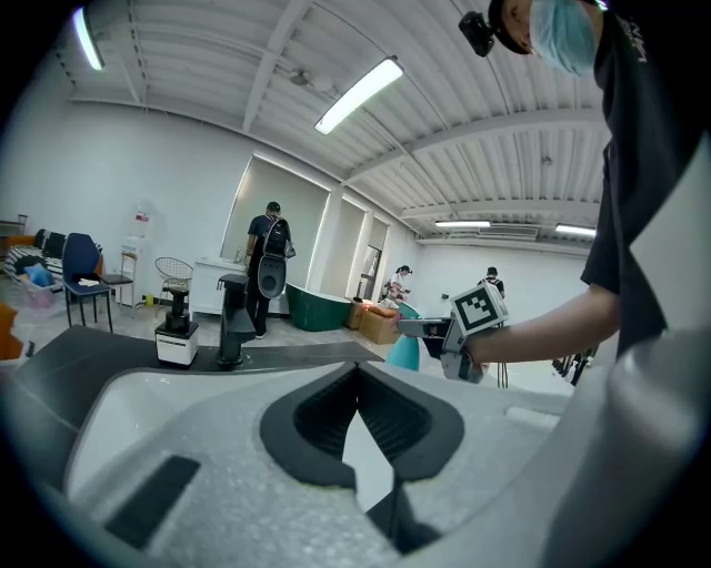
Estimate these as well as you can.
Q1. How far from the surface at (450, 184) is the bottle near (401, 352)?
A) 101 cm
B) 327 cm
C) 181 cm
D) 588 cm
A1. B)

Q2. How far off is the surface at (479, 253) from whoever took this picture?
A) 365 cm
B) 188 cm
A2. A)

Q3. Tell me the distance between the surface at (352, 264) and the surface at (261, 353).
A) 612 cm
B) 1054 cm
C) 356 cm
A3. C)

